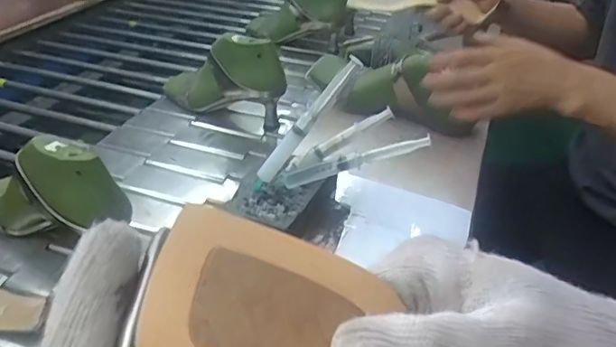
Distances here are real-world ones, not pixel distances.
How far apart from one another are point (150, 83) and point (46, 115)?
190 millimetres

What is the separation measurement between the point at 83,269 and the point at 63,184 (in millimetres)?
403

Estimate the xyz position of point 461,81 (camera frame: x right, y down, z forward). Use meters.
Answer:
(0.184, -0.110, 0.636)

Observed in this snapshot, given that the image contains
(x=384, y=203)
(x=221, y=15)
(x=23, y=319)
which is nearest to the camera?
(x=23, y=319)

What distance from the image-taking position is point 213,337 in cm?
15.7

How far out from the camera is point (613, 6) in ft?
2.75

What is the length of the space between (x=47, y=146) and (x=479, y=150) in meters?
0.53

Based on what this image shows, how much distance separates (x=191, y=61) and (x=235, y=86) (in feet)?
0.87

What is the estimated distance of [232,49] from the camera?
2.612 ft

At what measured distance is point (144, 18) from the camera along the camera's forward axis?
1334mm

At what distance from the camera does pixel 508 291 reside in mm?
193

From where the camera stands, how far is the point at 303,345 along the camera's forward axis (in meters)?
0.17

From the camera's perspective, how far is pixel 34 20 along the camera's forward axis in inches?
45.85

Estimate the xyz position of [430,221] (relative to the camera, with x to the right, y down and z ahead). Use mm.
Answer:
(146, 58, 631)

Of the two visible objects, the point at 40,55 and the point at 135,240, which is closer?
the point at 135,240

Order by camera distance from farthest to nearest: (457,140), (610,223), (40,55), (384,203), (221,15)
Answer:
(221,15), (40,55), (610,223), (457,140), (384,203)

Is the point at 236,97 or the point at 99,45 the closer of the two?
the point at 236,97

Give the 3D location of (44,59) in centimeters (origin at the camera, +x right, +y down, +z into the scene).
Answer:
(-53.5, -23.2, 107.4)

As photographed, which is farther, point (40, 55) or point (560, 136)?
point (40, 55)

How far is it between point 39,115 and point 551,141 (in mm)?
859

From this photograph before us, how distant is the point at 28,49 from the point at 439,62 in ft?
2.90

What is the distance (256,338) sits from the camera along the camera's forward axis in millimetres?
165

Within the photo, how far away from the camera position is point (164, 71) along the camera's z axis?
100.9 cm
